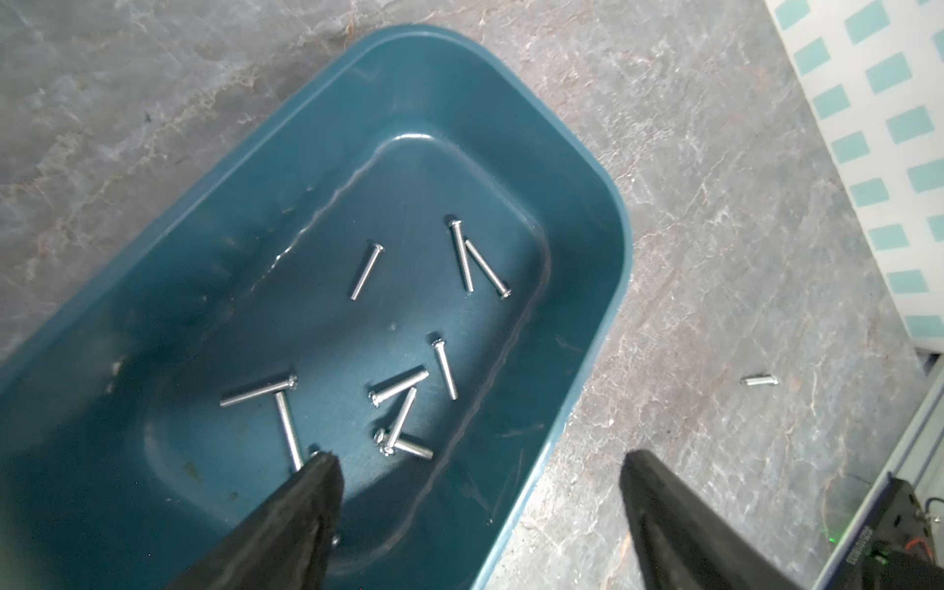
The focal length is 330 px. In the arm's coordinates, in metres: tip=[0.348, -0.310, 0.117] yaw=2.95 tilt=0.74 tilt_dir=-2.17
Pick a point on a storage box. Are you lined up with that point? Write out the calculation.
Storage box: at (577, 245)
Where the gripper would land if lowered vertically: (416, 415)
Error right in the image ~ 0.091 m
Error up in the image ~ 0.094 m
Image right, in the arm's axes = (cos(yaw), sin(yaw)) = (cos(2.95), sin(2.95)) = (-0.982, 0.190)
Image up, in the arm's axes = (-sin(yaw), cos(yaw)) = (-0.190, -0.982)
Move = error right * image right + error up * image up = 0.091 * (-0.982, 0.190) + 0.094 * (-0.190, -0.982) = (-0.107, -0.075) m
Goal = tip + move = (0.348, -0.310) + (-0.107, -0.075) = (0.241, -0.385) m
Distance to move = sqrt((-0.107)**2 + (-0.075)**2) = 0.131 m
Lined up (within 0.02 m)? 0.131 >= 0.02, so no
